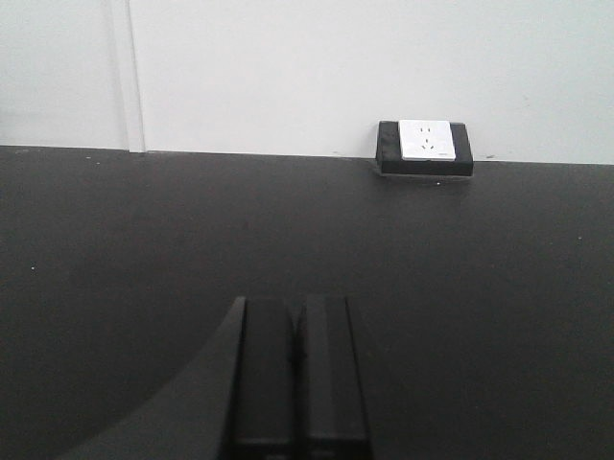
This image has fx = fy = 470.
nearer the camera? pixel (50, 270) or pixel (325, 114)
pixel (50, 270)
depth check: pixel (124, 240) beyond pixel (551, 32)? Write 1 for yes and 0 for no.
0
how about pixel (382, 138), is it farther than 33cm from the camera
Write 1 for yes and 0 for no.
1
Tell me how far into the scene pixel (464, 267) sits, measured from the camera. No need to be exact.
51cm
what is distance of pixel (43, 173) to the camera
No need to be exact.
73cm
